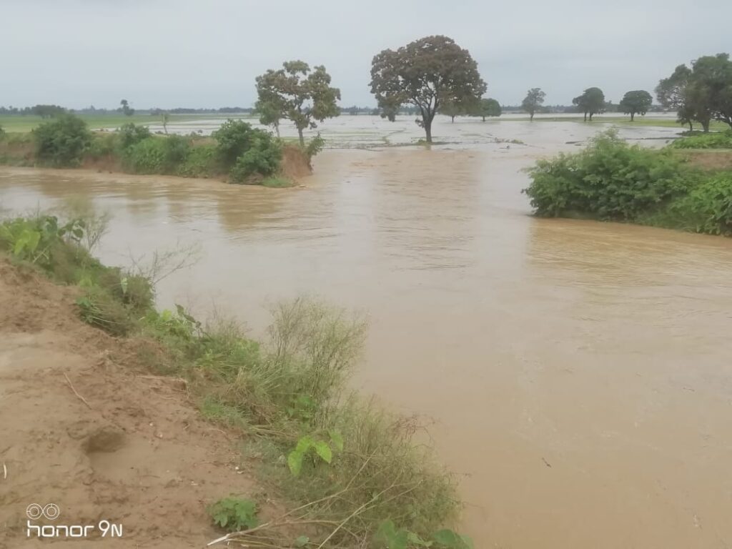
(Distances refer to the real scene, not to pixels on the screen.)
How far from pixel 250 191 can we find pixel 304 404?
19236 millimetres

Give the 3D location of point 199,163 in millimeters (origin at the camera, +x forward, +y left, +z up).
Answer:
(28859, 7906, 5265)

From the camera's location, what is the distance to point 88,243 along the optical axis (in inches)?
388

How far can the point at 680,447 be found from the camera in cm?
577

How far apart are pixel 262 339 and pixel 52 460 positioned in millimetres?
4270

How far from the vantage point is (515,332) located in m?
8.64

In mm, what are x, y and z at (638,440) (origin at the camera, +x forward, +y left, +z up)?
(5855, -2621, -1597)

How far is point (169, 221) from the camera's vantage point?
1780 centimetres

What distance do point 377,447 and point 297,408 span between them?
4.69 feet

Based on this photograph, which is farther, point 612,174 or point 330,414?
point 612,174

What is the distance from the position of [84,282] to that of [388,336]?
3.90m

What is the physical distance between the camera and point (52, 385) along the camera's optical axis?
4406mm

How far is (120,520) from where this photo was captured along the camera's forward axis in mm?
3395

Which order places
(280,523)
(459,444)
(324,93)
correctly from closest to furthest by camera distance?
(280,523)
(459,444)
(324,93)

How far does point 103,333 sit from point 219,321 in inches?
58.9

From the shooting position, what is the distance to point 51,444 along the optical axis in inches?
148

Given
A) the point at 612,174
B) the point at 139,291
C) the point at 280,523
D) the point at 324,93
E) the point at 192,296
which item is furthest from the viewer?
the point at 324,93

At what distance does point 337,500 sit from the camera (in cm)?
407

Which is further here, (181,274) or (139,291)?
(181,274)

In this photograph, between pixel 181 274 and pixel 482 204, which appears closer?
pixel 181 274

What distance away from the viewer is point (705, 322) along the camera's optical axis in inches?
356

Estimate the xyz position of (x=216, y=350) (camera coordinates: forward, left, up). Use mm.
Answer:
(6348, 1553, -793)

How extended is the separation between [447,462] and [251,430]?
1811 millimetres
